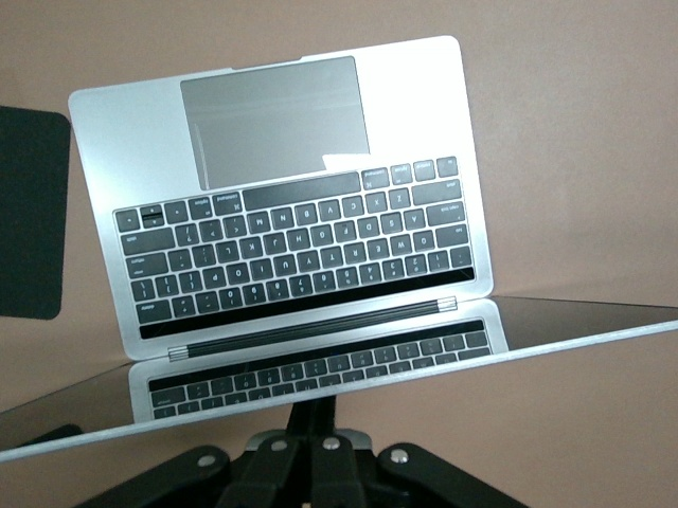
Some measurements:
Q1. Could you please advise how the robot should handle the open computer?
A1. Hold it gently by its sturdy edges and avoid pressing on the screen or keys.

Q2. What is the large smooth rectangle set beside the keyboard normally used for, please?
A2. Moving the cursor and clicking

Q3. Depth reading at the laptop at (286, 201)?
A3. 323 mm

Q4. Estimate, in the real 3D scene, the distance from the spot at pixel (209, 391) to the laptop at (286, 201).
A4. 149 mm

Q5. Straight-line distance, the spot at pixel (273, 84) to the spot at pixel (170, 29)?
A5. 90 mm

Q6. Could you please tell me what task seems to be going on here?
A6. The gripper seems to be positioned near the screen edge of an open laptop, perhaps to move or close it.

